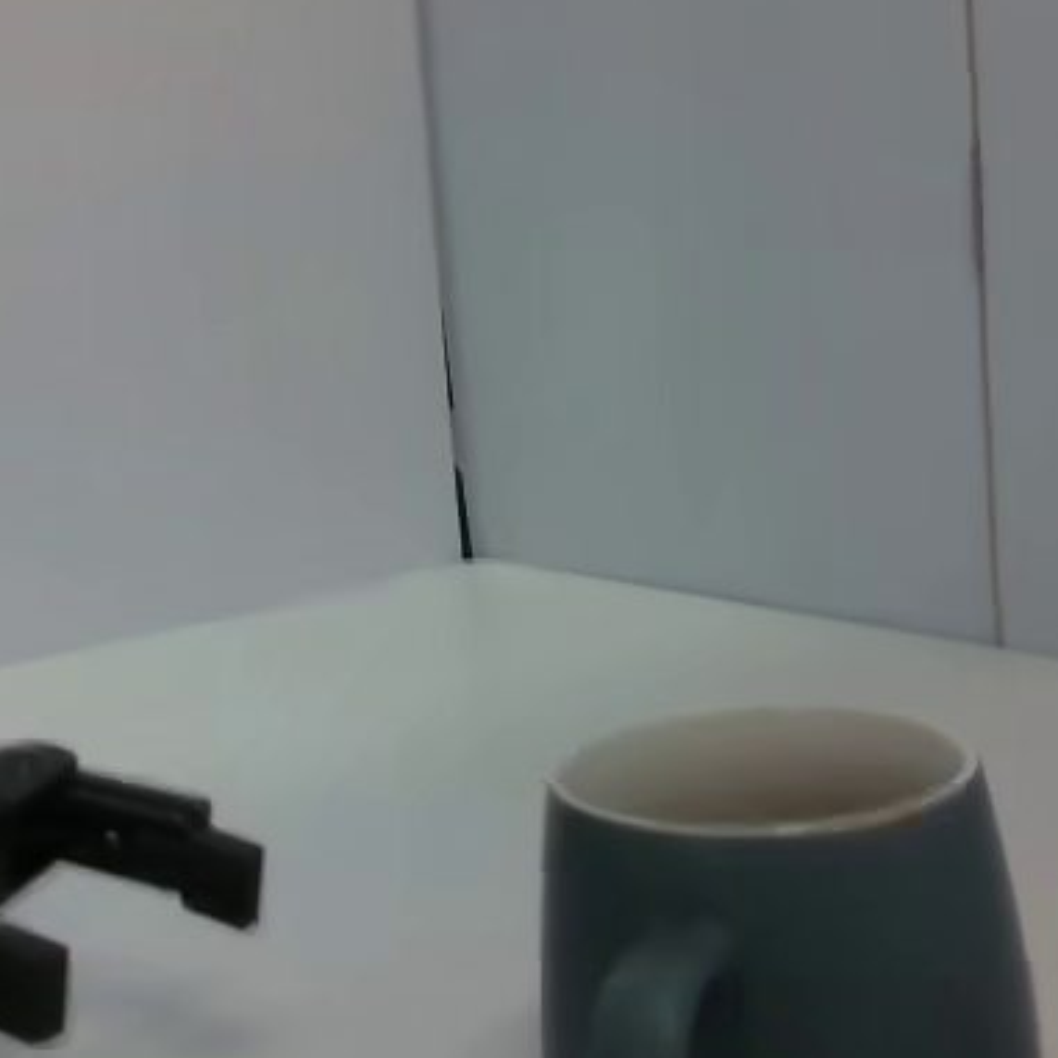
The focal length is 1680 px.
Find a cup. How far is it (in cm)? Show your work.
Position in the image: (792, 956)
Endpoints: (542, 966), (1028, 966)
Apparent size = 1028 - 542 = 486 px
True size ~ 8.9 cm
Depth = focal length * true size / apparent size = 1680 * 8.9 / 486 = 30.8 cm
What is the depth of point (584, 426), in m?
0.942
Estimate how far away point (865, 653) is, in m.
0.742
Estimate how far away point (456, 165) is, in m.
1.001
